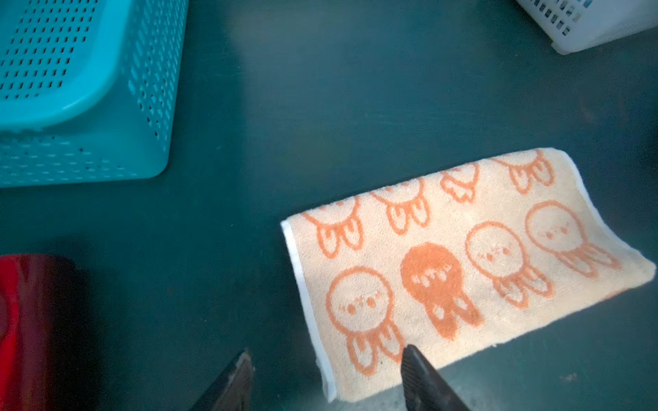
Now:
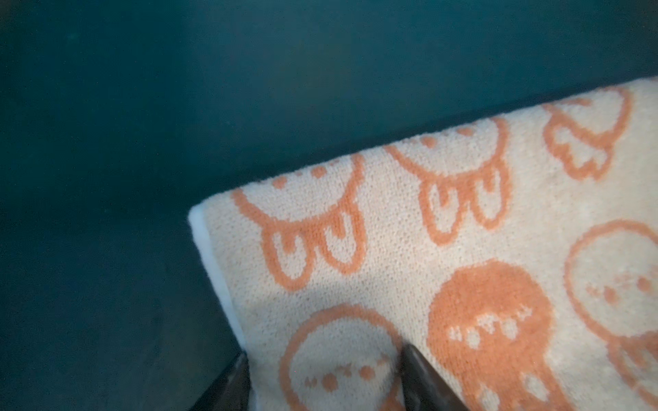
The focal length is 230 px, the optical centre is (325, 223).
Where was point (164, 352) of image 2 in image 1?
[259, 291]
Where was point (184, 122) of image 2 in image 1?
[269, 178]
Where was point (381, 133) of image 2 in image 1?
[365, 179]
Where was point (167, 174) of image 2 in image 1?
[260, 202]
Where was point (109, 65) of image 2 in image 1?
[234, 155]
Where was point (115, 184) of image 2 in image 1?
[235, 208]
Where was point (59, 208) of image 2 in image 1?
[208, 220]
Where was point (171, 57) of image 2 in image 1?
[262, 150]
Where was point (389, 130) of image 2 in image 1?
[369, 177]
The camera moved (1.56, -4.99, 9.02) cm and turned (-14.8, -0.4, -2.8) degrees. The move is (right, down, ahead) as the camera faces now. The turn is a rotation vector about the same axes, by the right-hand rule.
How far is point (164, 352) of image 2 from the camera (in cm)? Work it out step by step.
In image 1: (259, 291)
Lens distortion: small, but non-square pixels can throw off triangulation
Depth ≈ 9.4 cm
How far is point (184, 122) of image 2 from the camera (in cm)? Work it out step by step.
In image 1: (269, 178)
Lens distortion: small
Corrected for the turn = (269, 178) rotated by (14.8, 0.4, 2.8) degrees = (270, 109)
Shift in x = 270 − 184 = 86 px
Pixels from centre = 270 − 325 = -55 px
Depth = (focal length × move right − pixels from centre × move ahead) ÷ shift = (230 × 1.56 − (-55) × 9.02) ÷ 86 = (358.8 − (-496.1)) ÷ 86 = 854.9 ÷ 86 = 9.9 cm
